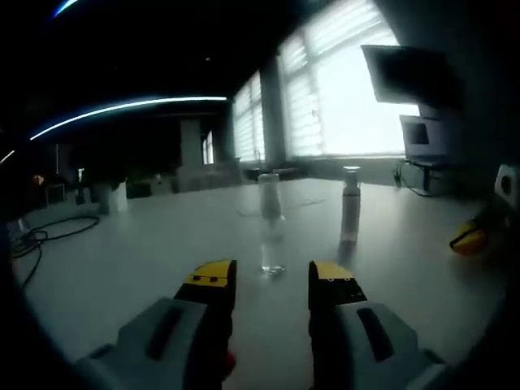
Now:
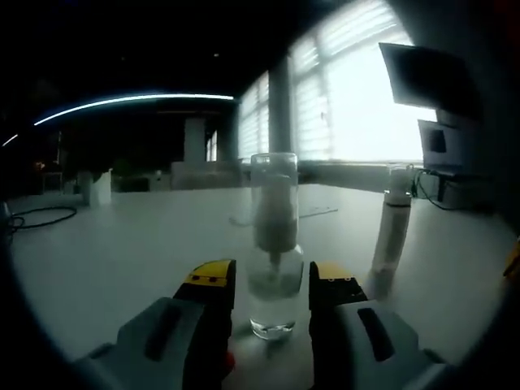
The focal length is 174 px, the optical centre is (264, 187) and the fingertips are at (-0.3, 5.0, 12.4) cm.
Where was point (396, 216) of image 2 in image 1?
[349, 203]
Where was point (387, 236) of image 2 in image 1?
[345, 217]
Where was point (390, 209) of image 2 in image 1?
[346, 198]
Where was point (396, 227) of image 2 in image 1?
[351, 211]
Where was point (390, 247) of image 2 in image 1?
[347, 225]
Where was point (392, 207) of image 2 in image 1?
[346, 196]
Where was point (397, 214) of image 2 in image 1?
[350, 202]
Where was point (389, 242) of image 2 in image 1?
[346, 222]
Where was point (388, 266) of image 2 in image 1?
[349, 239]
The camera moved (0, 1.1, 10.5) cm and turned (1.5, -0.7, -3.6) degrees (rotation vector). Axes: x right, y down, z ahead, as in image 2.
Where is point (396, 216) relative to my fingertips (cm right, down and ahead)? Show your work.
In image 1: (349, 203)
Lens distortion: too large to triangulate
Estimated depth ≈ 13.2 cm
Right of the camera ≈ 12.8 cm
Down from the camera ≈ 2.8 cm
From the fingertips = (right, down, depth) - fingertips = (12.8, 2.8, 13.2) - (-0.3, 5.0, 12.4) = (13.1, -2.2, 0.8) cm
Would closing now pinch that exact spot? no
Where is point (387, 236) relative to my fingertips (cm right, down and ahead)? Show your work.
In image 1: (345, 217)
Lens distortion: too large to triangulate
Estimated depth ≈ 13.8 cm
Right of the camera ≈ 12.5 cm
Down from the camera ≈ 4.9 cm
From the fingertips = (right, down, depth) - fingertips = (12.5, 4.9, 13.8) - (-0.3, 5.0, 12.4) = (12.8, -0.1, 1.4) cm
Would closing now pinch that exact spot? no
